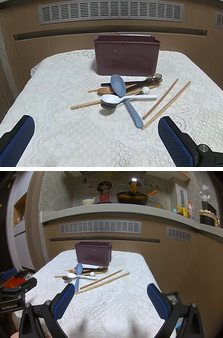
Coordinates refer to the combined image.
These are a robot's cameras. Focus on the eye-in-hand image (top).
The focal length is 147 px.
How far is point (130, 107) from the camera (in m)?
0.300
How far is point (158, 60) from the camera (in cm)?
51.2
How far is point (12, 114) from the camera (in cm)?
30.0
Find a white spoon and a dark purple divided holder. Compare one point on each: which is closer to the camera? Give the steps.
White spoon: at (119, 99), depth ≈ 32.0 cm
Dark purple divided holder: at (127, 58), depth ≈ 40.3 cm
Comparison: 32.0 < 40.3
Closer: white spoon
